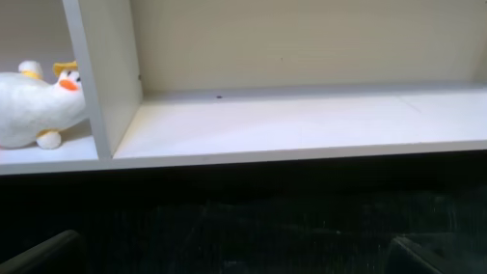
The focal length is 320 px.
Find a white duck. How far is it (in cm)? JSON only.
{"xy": [24, 110], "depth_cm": 30.1}
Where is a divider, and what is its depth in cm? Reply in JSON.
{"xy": [97, 62], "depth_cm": 28.1}
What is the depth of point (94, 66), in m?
0.275
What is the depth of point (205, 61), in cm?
46.2
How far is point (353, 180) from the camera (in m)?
0.420
